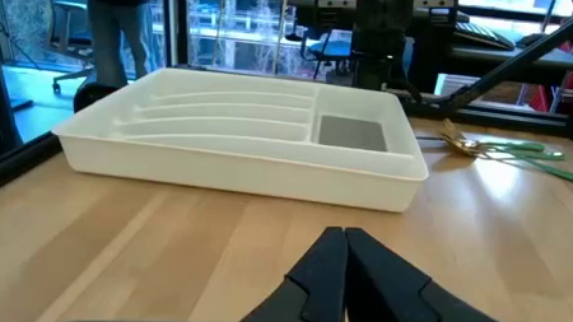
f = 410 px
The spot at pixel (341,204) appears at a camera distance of 17.3 in.
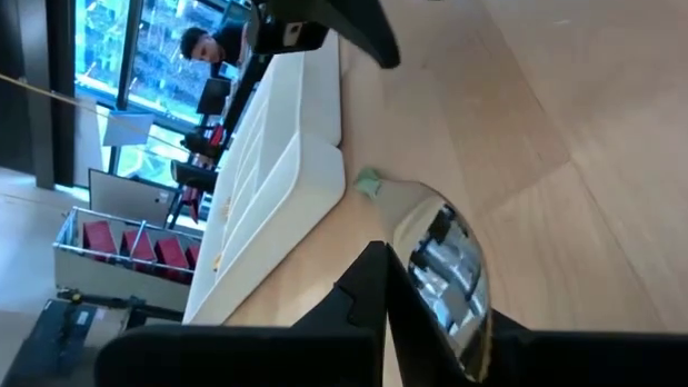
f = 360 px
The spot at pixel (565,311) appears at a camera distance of 4.2 in.
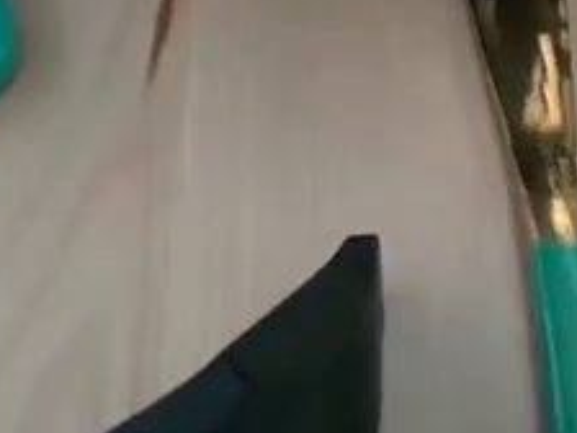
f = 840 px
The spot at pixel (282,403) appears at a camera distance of 2.7 in.
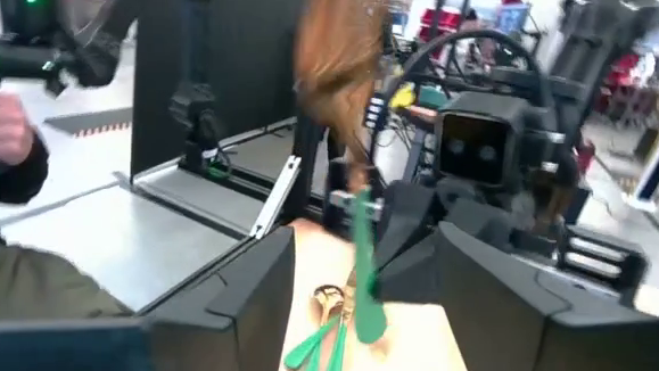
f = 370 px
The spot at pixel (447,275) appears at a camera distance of 3.8 in.
